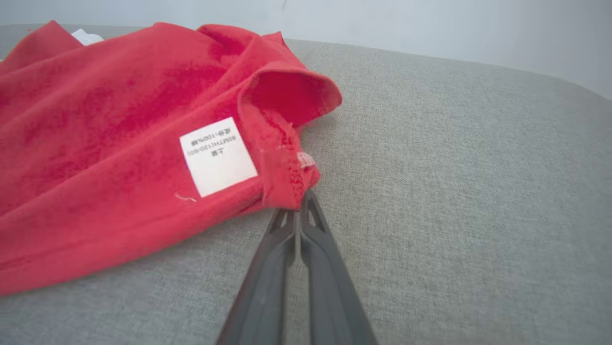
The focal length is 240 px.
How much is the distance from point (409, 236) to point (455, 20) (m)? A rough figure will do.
0.42m.
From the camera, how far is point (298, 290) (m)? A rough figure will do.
0.11m.
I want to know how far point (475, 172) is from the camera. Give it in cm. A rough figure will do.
15cm.
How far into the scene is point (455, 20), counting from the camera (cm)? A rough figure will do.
36cm.
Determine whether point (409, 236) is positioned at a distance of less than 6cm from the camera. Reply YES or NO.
NO.
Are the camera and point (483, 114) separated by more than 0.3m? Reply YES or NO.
NO.
